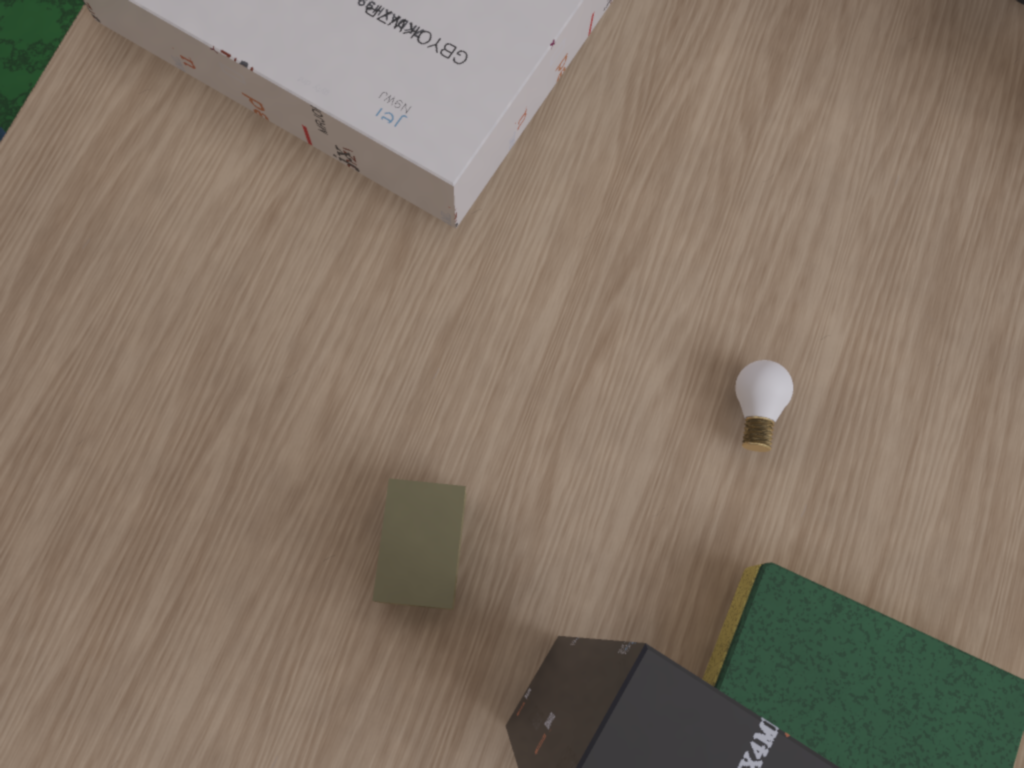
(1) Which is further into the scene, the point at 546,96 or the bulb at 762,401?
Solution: the point at 546,96
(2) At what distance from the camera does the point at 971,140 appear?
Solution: approx. 16.4 inches
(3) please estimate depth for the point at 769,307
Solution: approx. 15.3 inches
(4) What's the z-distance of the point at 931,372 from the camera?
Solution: approx. 15.1 inches
